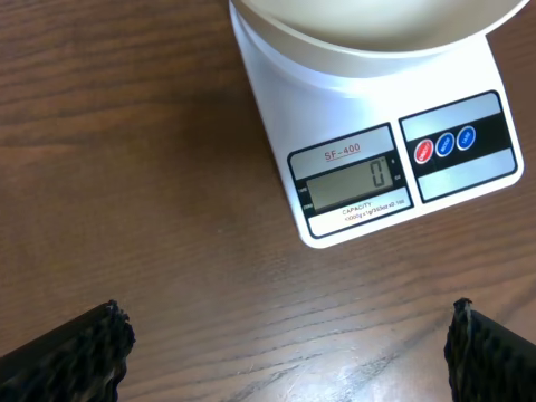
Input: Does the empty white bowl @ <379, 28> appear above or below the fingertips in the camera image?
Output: above
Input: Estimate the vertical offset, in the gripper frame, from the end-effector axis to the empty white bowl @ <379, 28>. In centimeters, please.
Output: up by 7.0 cm
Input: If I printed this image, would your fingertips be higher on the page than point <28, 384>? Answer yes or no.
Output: yes
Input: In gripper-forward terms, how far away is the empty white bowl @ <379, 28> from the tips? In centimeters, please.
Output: about 15.8 cm
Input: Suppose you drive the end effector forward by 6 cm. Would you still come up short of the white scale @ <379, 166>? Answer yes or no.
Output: yes
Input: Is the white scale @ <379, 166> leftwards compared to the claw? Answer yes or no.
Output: no
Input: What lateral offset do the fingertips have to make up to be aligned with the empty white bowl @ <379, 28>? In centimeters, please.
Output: right by 5.0 cm
